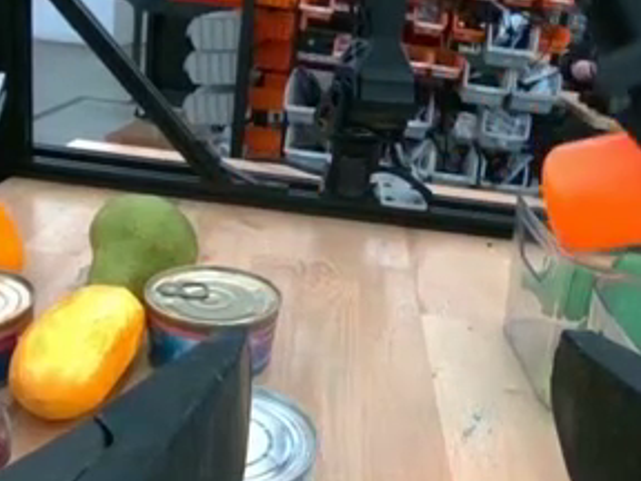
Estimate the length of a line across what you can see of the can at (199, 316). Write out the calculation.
Actual span ≈ 7.5 cm
Endpoints: (148, 312), (274, 323)
Span in the image = sqrt((274 - 148)^2 + (323 - 312)^2) = 126 px
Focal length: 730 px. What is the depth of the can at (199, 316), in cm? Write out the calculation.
Depth = focal length * actual span / span in the image = 730 * 7.5 / 126 = 43.5 cm
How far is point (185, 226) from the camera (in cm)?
52.1
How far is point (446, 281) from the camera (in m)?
0.63
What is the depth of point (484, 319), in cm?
56.9
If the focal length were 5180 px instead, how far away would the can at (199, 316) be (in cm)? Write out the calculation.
Depth = focal length * actual span / span in the image = 5180 * 7.5 / 126 = 308.3 cm
